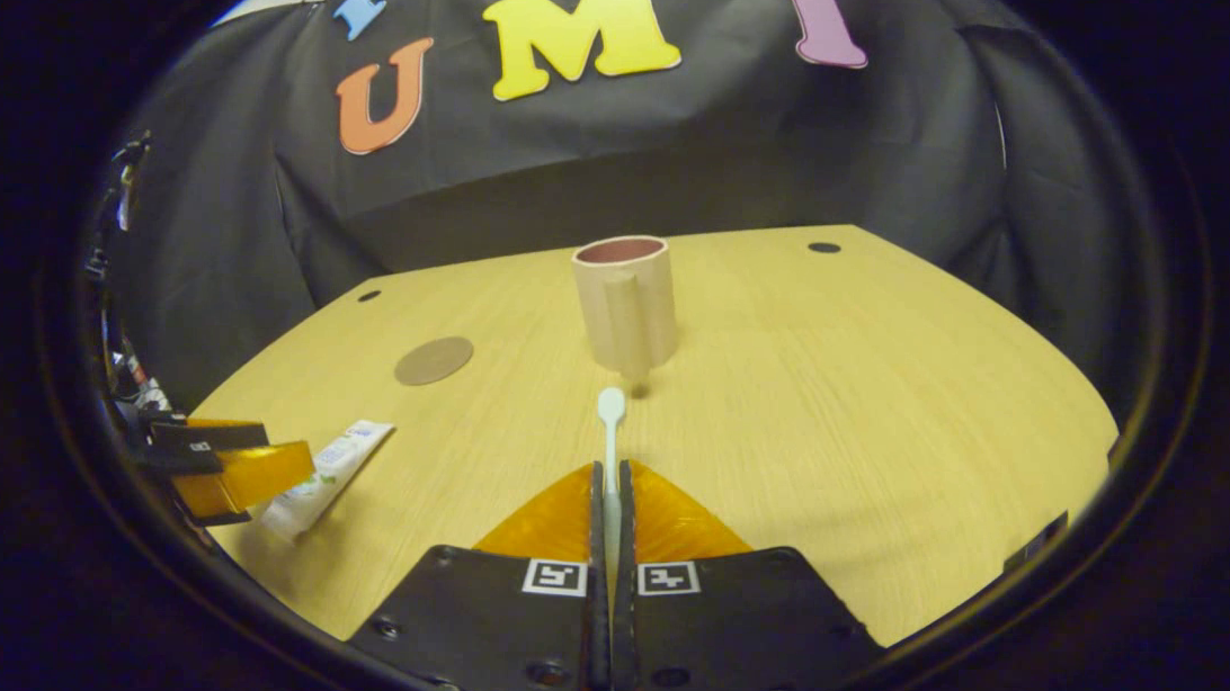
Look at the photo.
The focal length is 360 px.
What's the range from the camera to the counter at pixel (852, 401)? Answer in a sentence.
The camera depth at the counter is 21.5 centimeters.
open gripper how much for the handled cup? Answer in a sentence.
The handled cup is roughly 7.4 centimeters across.
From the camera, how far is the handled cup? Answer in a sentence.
The handled cup has a depth from the camera of 24.1 centimeters.
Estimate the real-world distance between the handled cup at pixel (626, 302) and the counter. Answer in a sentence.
Taking depth into account, the handled cup and the counter are 18.5 centimeters apart.
